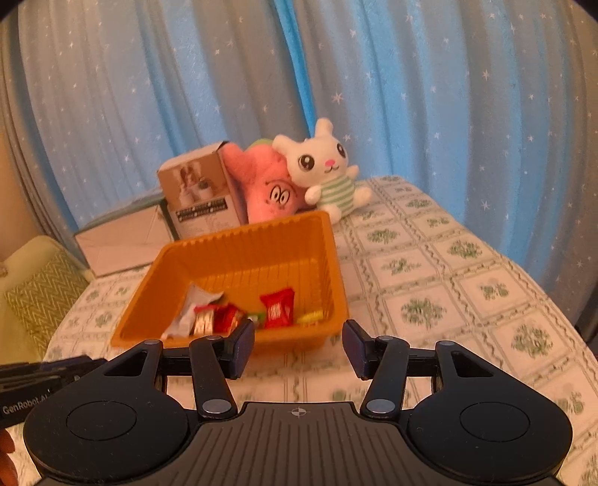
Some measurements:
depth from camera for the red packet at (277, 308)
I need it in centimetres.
31.1 cm
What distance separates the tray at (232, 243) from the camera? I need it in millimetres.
413 mm
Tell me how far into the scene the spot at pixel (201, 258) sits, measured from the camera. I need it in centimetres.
42.5 cm
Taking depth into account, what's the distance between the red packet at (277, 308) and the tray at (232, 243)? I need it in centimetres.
15.0 cm
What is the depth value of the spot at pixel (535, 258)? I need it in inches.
30.4 in
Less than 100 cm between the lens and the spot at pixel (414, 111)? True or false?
true
